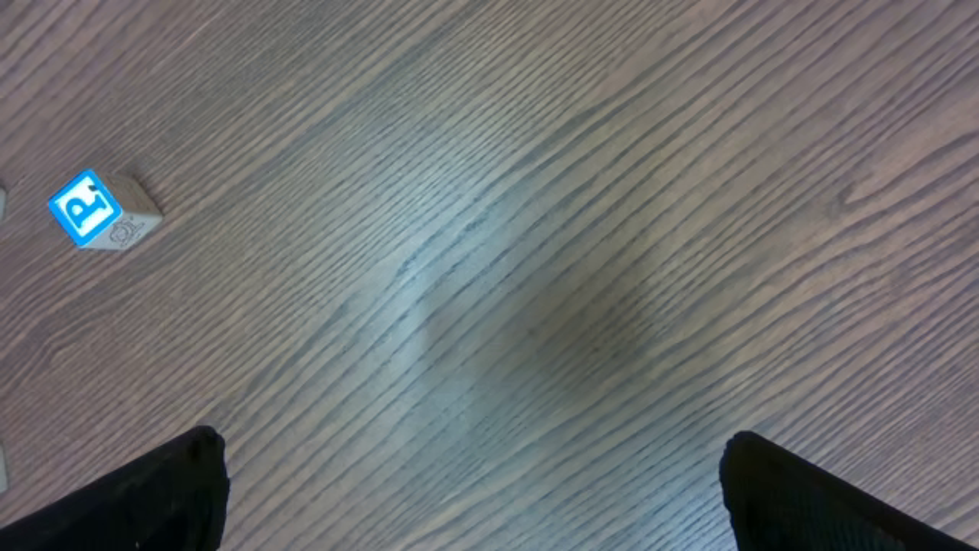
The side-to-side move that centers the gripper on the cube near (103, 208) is 19cm to the left.
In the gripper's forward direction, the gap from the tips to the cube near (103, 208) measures 17cm.
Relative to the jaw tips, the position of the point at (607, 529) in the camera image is lower.
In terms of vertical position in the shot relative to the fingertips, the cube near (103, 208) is further up.
